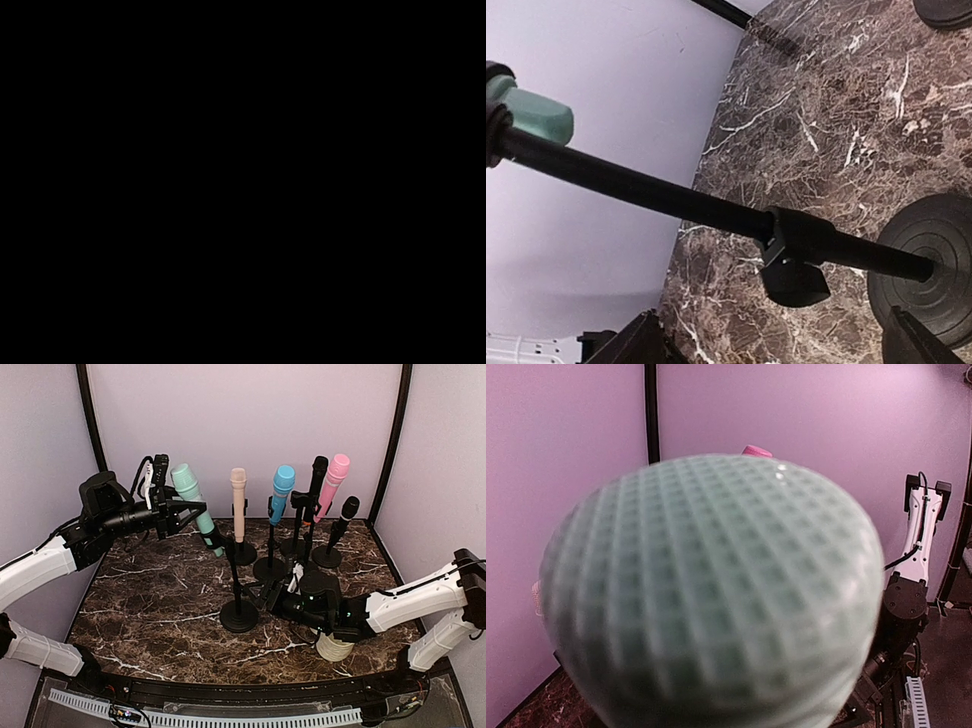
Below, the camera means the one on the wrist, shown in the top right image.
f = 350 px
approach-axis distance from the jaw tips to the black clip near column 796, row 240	4.2 cm
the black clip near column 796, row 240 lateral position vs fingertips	right by 0.9 cm
